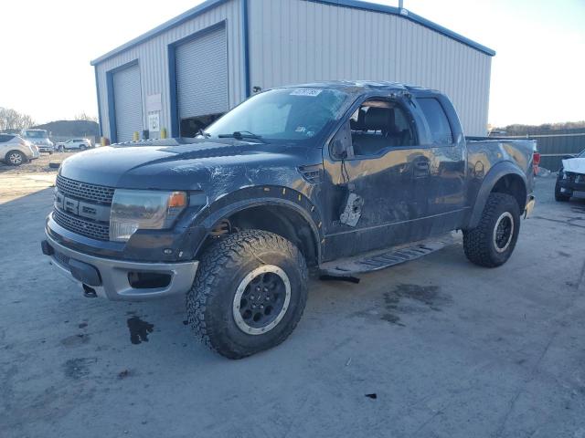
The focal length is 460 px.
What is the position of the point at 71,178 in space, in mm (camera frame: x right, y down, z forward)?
(-1603, -295, 3334)

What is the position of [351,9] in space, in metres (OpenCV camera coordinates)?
(1.42, -5.04, 11.03)

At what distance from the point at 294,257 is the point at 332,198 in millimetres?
598

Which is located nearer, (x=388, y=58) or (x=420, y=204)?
(x=420, y=204)

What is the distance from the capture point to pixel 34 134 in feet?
114

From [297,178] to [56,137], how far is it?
231 ft

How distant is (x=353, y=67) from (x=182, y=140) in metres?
8.36

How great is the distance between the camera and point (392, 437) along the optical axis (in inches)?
96.6

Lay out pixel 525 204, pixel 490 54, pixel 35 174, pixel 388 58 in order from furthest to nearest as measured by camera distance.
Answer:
1. pixel 35 174
2. pixel 490 54
3. pixel 388 58
4. pixel 525 204

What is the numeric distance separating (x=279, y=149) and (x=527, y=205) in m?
3.85

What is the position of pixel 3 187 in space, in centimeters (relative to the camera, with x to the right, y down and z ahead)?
(-864, -94, 1371)

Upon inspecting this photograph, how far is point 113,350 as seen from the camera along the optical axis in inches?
133

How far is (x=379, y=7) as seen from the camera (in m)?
11.6

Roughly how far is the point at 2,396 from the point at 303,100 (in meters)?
3.17

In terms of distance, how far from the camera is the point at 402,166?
4.19 metres

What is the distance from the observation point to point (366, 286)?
4793mm

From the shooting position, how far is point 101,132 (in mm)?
18562

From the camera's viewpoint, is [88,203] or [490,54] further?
[490,54]

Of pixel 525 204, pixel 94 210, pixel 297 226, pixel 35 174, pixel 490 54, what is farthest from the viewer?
pixel 35 174

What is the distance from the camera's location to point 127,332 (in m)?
3.67

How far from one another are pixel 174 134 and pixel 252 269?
446 inches

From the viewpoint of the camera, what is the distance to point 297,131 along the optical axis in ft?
12.6

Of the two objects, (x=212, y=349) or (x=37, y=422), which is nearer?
(x=37, y=422)
